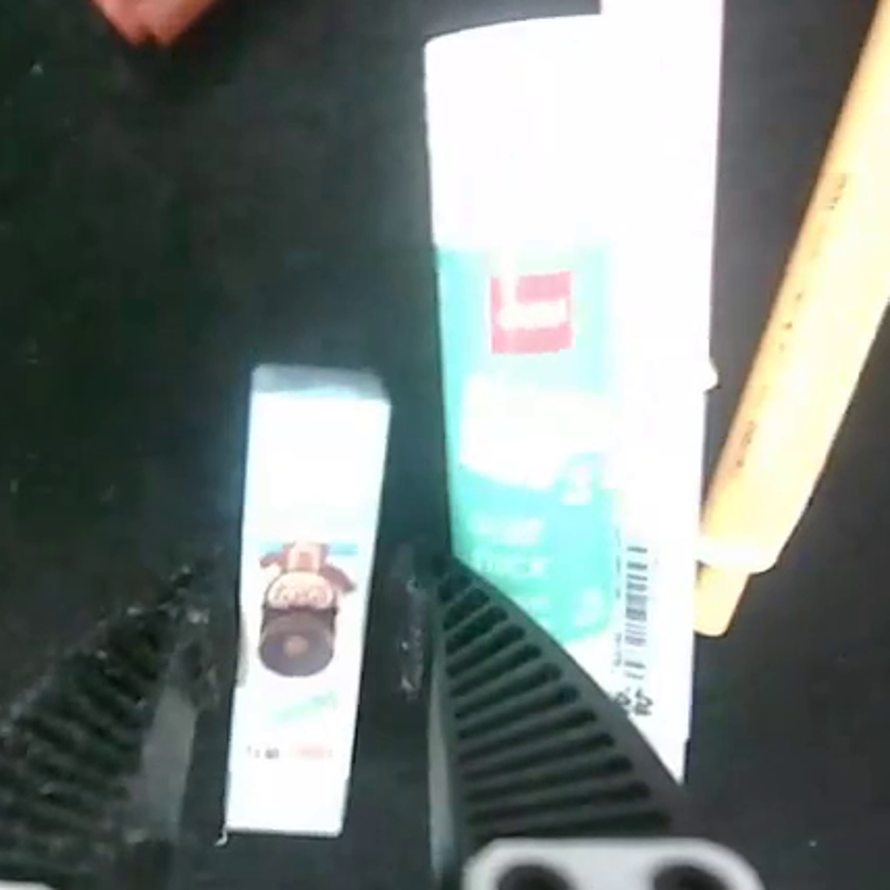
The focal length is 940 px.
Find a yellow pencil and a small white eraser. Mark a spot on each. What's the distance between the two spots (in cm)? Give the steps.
Yellow pencil: at (826, 285), depth ≈ 11.3 cm
Small white eraser: at (310, 483), depth ≈ 11.2 cm
Gap across the image ≈ 6.6 cm
Depth gap = 11.3 − 11.2 = 0.1 cm
Total distance = √(gap across the image² + depth gap²) = √(6.6² + 0.1²) = 6.6 cm
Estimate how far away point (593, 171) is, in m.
0.103
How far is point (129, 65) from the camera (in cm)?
10.8
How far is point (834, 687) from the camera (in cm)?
13.7
